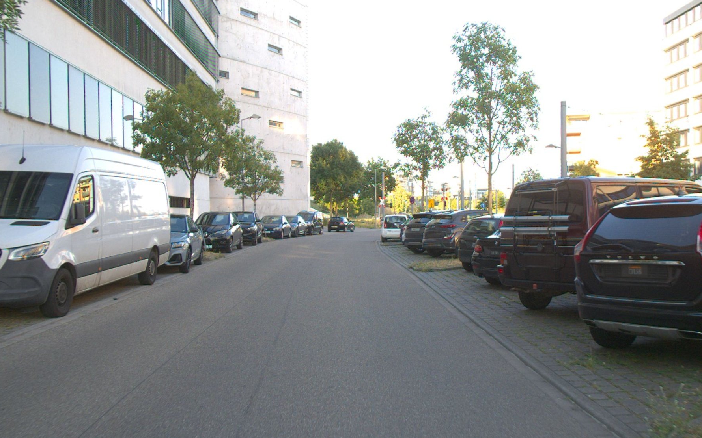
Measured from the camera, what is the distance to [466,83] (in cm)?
1974

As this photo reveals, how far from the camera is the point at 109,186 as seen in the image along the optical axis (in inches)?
437

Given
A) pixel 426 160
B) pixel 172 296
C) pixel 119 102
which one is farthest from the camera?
pixel 426 160

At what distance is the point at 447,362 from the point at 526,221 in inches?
129

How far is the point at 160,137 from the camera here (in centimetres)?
2068

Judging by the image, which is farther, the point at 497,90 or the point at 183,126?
the point at 183,126

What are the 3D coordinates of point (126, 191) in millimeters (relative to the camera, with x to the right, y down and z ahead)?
(-4187, -488, 11924)

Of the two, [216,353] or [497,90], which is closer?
[216,353]

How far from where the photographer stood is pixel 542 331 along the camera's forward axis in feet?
27.2

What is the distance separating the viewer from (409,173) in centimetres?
3430

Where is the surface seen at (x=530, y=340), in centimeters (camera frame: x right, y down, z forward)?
(220, 142, 779)

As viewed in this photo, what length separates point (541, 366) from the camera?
6.62 metres

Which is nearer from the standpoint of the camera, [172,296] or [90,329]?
[90,329]

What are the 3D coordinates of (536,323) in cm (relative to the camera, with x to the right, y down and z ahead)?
(258, 140, 887)

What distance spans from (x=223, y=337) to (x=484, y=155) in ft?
44.6

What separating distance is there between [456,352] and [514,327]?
5.54ft

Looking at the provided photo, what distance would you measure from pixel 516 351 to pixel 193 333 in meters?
3.98

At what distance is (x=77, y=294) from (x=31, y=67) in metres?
11.8

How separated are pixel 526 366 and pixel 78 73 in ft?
67.0

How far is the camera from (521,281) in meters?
9.62

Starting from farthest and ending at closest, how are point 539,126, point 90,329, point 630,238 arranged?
point 539,126 → point 90,329 → point 630,238

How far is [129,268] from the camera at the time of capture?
12.0 m

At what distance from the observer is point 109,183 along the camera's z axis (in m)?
11.1
